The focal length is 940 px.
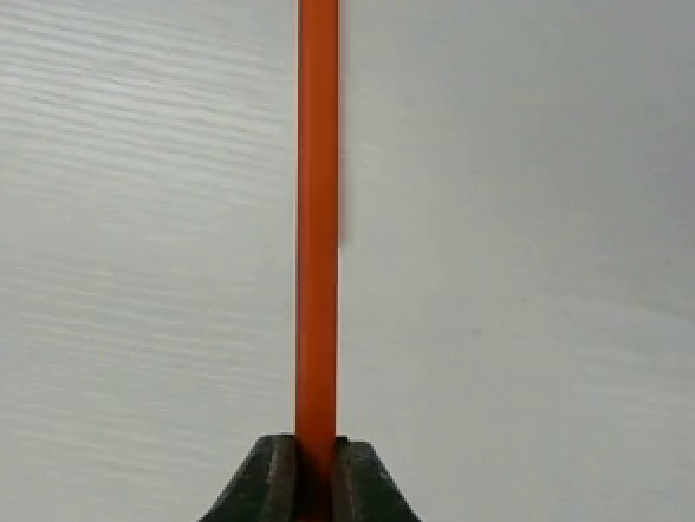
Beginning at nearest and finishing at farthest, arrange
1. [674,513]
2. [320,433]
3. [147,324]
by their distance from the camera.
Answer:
[320,433] < [674,513] < [147,324]

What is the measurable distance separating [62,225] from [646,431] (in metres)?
0.205

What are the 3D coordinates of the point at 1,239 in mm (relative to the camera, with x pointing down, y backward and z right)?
(-7, -320, -120)

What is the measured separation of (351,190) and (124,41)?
9.5 centimetres

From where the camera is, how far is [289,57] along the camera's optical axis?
320 millimetres

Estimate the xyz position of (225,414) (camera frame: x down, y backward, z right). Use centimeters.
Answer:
(5.1, -30.6, -4.0)

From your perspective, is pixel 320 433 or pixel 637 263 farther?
pixel 637 263

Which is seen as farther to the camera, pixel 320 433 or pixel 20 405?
pixel 20 405

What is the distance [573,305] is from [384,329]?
0.061 metres

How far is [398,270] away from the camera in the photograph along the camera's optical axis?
30.8 centimetres

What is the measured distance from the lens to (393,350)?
304mm

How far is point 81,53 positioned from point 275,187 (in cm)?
8.4

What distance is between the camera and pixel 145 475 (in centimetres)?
30.6

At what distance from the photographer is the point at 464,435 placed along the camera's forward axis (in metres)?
0.299

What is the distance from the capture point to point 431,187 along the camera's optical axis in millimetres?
310

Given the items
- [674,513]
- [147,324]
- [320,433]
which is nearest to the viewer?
[320,433]

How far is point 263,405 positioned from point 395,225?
0.074 metres

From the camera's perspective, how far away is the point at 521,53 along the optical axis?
0.313 meters

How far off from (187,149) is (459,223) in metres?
0.095

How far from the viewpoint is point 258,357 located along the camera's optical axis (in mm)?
308

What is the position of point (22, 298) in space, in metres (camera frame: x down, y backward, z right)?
(0.013, -0.316, -0.112)

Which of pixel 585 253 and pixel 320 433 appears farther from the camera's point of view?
pixel 585 253

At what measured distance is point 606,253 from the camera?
0.994ft
